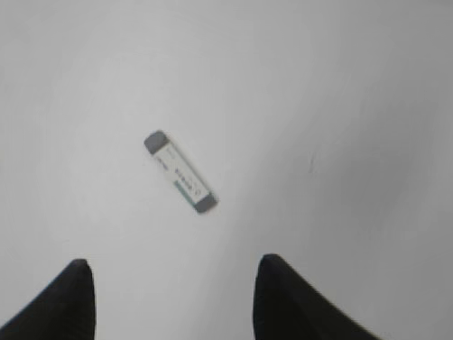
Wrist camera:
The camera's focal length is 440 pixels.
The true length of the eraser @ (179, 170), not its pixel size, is six centimetres.
